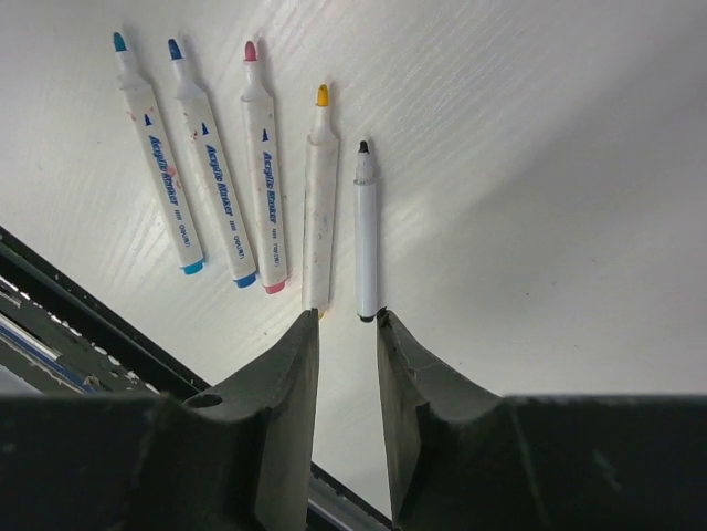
So how far away from us is pixel (534, 251) in this picture? Give it in cm.
Answer: 17 centimeters
Depth of pixel (346, 410) minus depth of pixel (608, 166)? Give it in cm.
Answer: 12 centimeters
quick check: pixel (630, 183) or pixel (328, 422) closer to cam?
Answer: pixel (630, 183)
How much is the distance from pixel (534, 251) to pixel (415, 211)? Give it in cm.
Answer: 5 centimeters
please estimate depth for pixel (650, 389)
Give it in cm.
Answer: 19 centimeters
what is distance between pixel (608, 166) and pixel (650, 389)
Give it in cm.
Answer: 11 centimeters
Determine whether pixel (415, 211) is located at a distance greater than 8.8 centimeters from the camera.
Answer: yes
